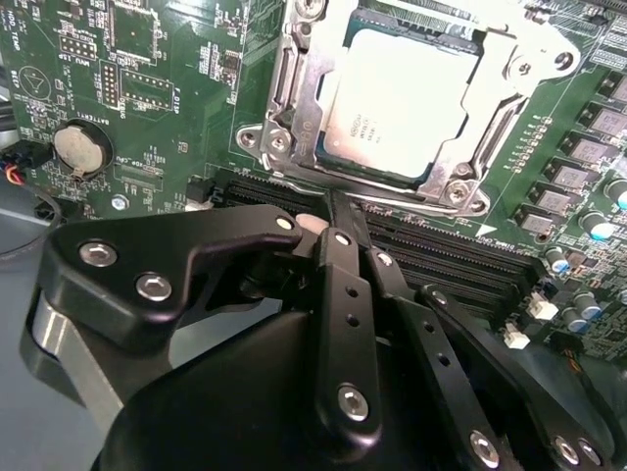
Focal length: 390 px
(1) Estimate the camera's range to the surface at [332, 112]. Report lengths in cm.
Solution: 13.4
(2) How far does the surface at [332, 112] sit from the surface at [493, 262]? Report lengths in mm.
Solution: 96
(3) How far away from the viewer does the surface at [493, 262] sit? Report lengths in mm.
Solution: 168
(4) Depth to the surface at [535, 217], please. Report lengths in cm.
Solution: 14.8
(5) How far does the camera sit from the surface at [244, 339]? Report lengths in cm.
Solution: 7.5
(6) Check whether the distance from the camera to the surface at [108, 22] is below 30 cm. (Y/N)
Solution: Y
